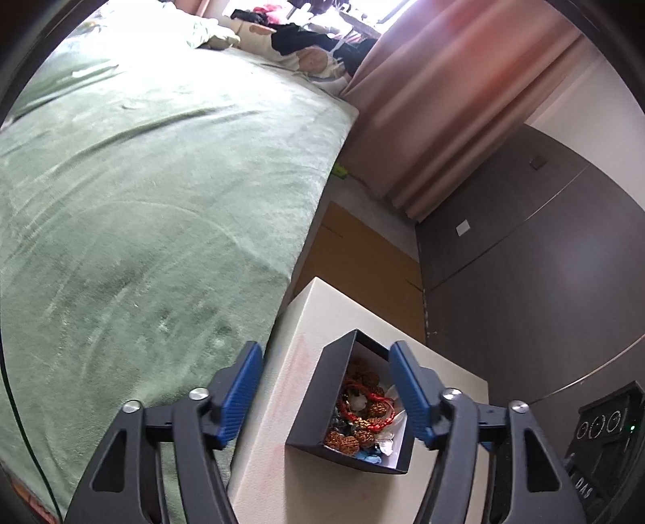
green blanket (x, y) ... (141,201)
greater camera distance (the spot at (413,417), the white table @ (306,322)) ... The white table @ (306,322).
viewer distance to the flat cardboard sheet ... 46.7in.
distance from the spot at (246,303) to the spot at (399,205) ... 60.4in.
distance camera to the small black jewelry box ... 8.1in.
